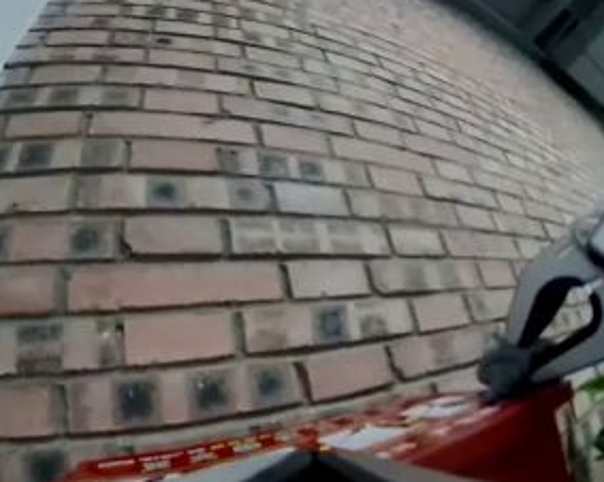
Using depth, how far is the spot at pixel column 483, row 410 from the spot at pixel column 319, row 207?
Just about 33.7 cm.
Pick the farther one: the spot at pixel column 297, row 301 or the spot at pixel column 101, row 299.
It's the spot at pixel column 297, row 301.
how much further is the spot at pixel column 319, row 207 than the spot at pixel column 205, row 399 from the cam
17.9 cm farther.
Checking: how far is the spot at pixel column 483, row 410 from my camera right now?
Maybe 19.0 cm.
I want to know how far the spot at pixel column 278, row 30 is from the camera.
Around 69.4 cm.
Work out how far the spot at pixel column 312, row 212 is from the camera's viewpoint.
I'd estimate 45.5 cm.
